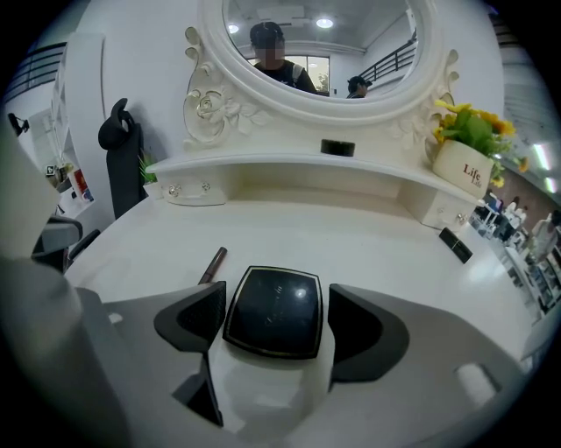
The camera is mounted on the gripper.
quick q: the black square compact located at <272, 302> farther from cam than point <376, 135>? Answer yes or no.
No

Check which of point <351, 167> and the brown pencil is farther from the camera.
point <351, 167>

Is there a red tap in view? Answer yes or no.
No

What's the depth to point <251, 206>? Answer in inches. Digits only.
9.1

